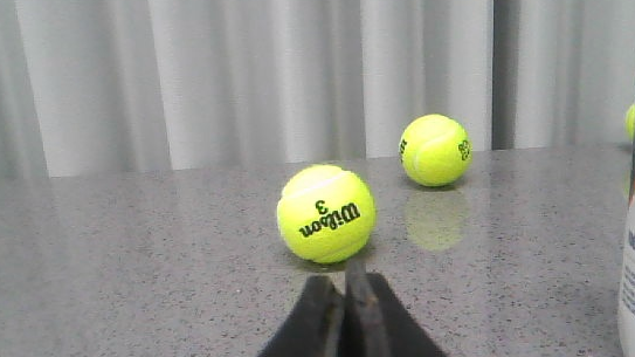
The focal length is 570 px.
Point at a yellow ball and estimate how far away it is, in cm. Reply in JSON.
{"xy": [326, 204], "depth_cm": 37.2}
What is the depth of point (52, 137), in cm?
66.1
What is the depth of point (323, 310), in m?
0.102
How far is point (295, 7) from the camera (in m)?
0.623
